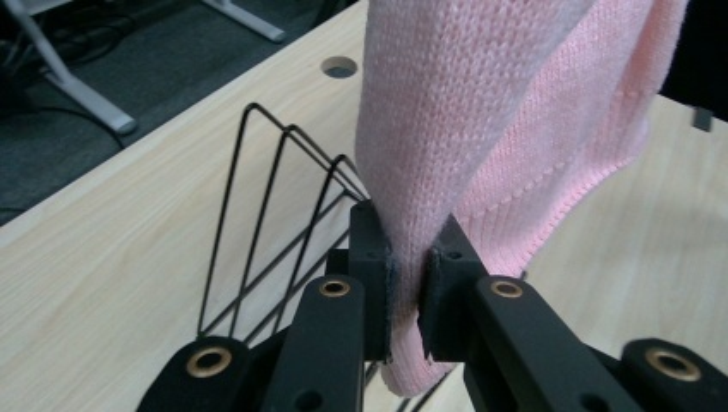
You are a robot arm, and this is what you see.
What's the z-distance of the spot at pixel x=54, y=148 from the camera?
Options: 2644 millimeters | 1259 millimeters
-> 1259 millimeters
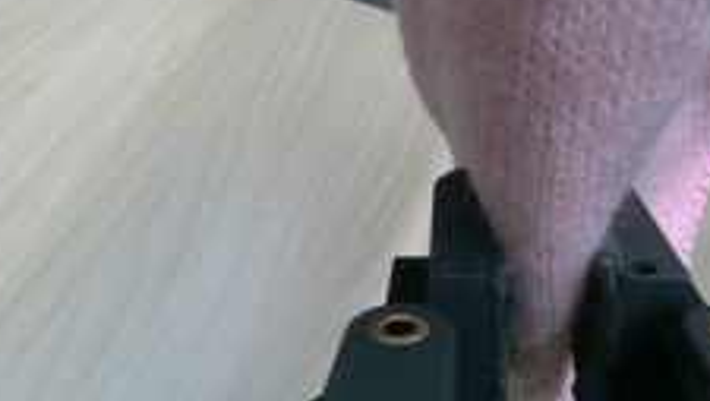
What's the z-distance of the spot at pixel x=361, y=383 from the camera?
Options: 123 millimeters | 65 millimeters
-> 65 millimeters
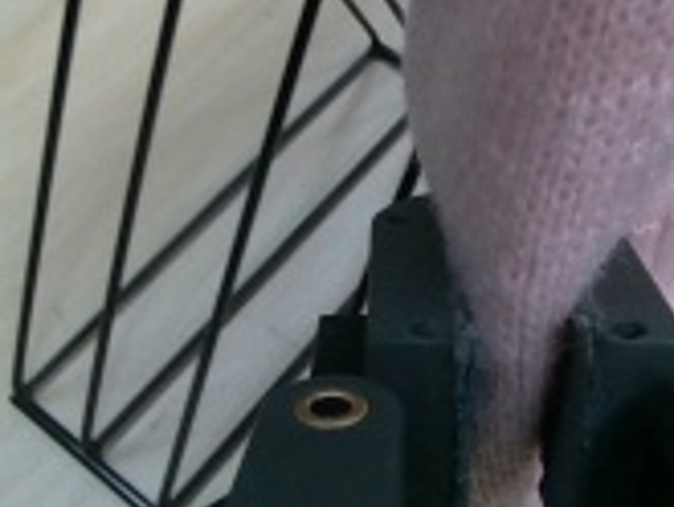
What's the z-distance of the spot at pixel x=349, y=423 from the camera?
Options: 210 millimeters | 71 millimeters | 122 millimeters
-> 71 millimeters
